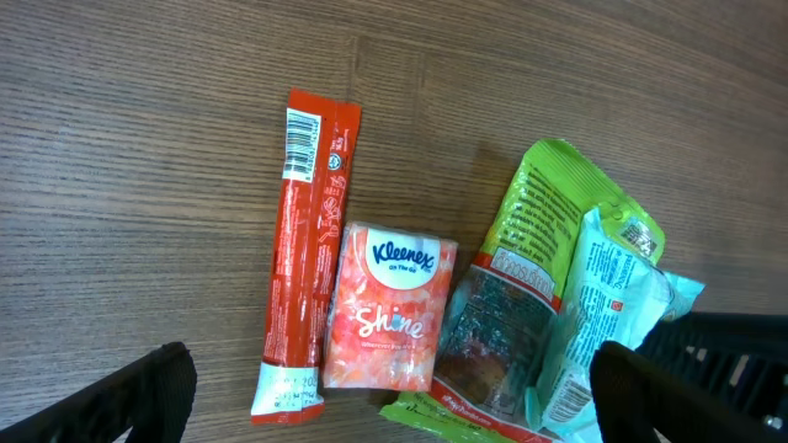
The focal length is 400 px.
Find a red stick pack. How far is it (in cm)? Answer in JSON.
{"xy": [324, 118], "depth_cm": 18.8}
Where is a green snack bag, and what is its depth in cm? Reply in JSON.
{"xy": [501, 309], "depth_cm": 20.7}
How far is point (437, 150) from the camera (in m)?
0.216
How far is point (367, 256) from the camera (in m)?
0.177
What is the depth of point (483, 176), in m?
0.228
